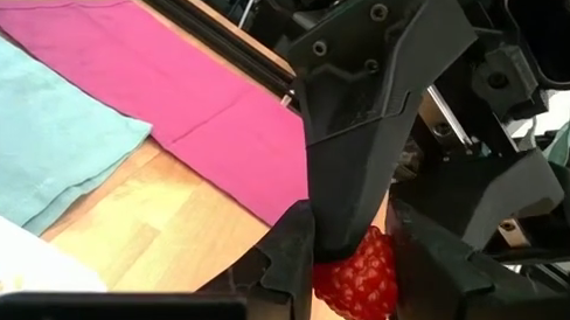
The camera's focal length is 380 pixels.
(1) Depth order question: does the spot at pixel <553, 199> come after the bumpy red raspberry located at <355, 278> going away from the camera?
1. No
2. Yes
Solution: 2
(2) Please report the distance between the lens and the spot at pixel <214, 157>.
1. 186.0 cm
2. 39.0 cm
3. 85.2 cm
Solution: 2
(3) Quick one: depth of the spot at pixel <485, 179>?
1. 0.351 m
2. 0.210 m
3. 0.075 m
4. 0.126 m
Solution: 4
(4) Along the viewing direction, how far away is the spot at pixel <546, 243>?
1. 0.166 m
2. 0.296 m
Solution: 1
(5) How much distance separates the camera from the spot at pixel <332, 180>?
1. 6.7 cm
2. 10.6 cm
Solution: 2
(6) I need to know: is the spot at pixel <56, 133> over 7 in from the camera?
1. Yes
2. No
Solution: 1
